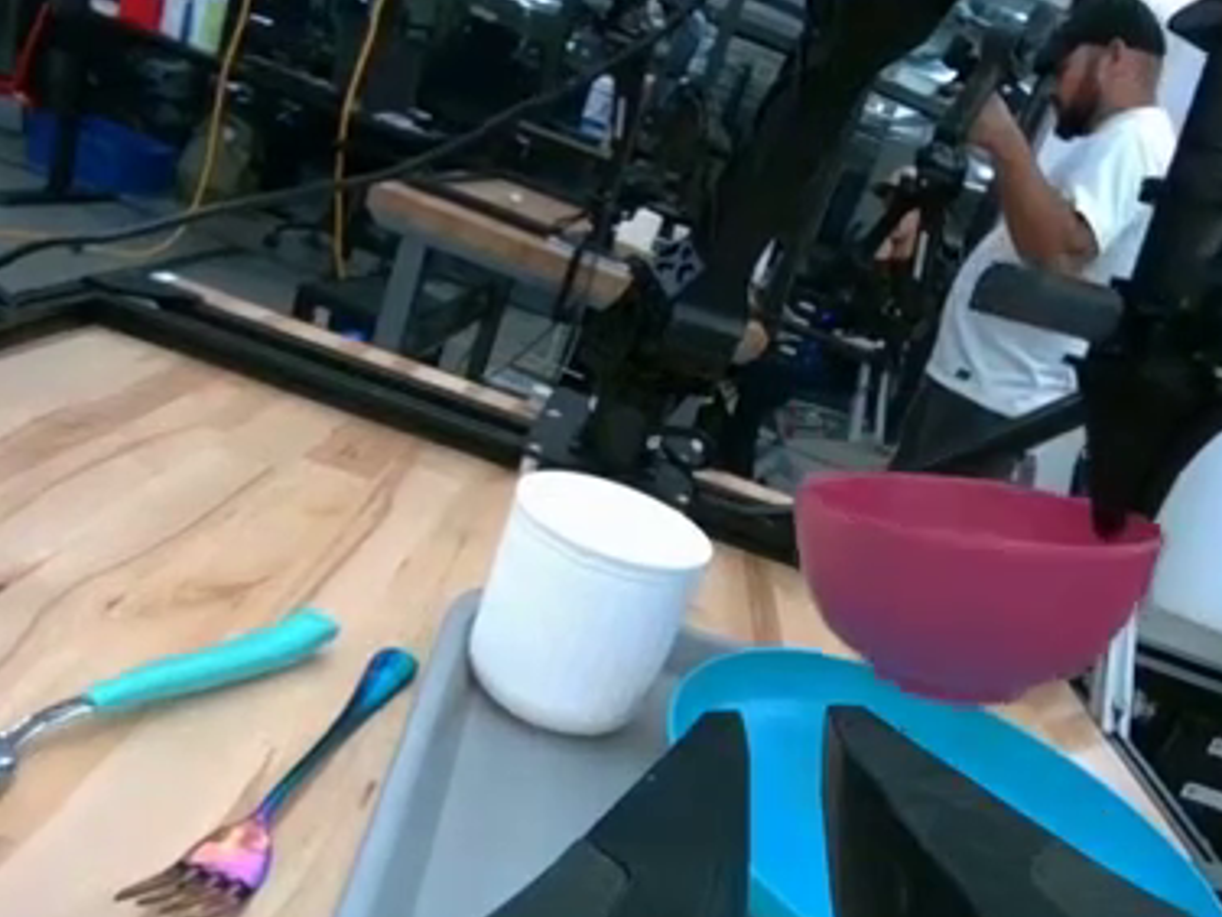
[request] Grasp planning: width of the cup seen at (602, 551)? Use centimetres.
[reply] 8.0 cm
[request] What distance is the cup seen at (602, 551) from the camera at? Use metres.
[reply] 0.414 m
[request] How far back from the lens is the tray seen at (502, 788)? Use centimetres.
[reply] 40.3 cm
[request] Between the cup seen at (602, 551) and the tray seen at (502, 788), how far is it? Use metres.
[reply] 0.099 m
